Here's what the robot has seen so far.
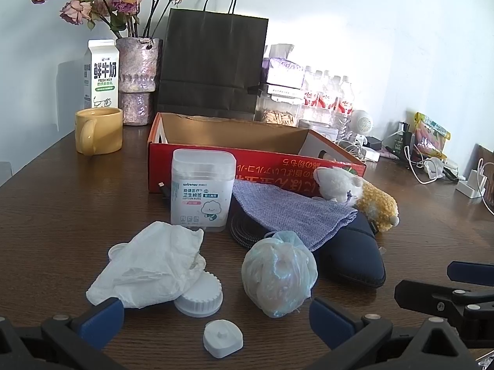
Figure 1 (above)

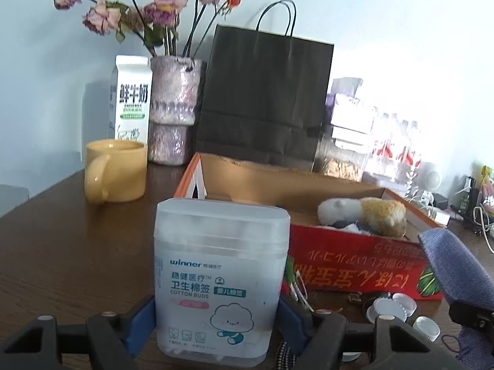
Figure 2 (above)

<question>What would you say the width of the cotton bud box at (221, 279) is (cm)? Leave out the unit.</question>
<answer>5.3</answer>
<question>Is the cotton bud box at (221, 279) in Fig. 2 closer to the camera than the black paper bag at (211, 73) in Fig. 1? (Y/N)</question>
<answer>Y</answer>
